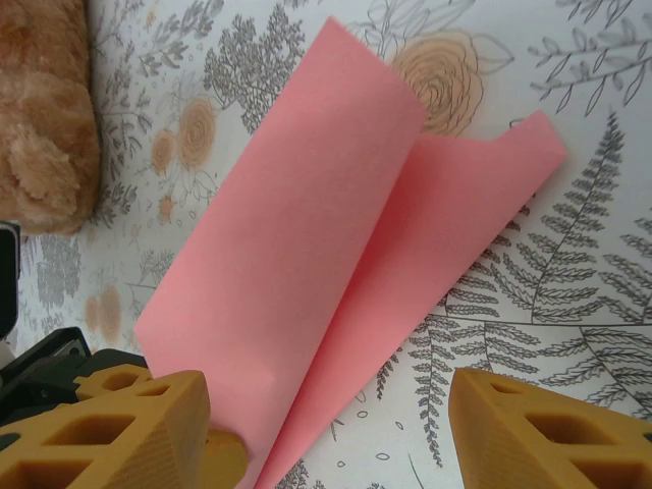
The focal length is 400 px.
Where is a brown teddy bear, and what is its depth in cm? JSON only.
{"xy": [48, 132], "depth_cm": 27.7}
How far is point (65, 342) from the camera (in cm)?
18.0
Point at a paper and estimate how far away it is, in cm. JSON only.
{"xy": [246, 303], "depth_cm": 11.8}
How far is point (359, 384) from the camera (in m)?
0.142
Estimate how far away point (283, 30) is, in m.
0.183
